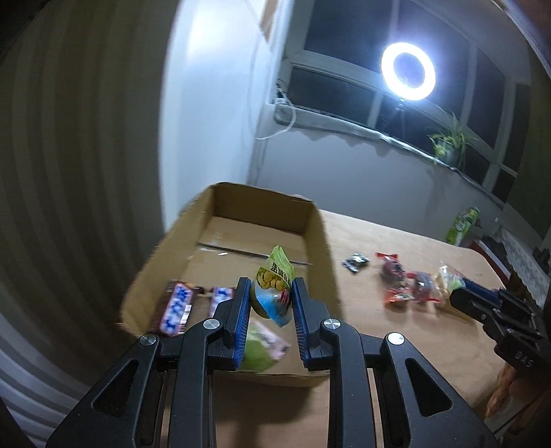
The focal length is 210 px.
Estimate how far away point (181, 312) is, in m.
0.170
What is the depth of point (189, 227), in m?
0.253
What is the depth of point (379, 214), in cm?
87.7
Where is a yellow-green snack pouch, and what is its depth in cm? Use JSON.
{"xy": [270, 289], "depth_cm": 10.3}
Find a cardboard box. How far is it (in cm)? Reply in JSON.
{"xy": [230, 223], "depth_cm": 33.8}
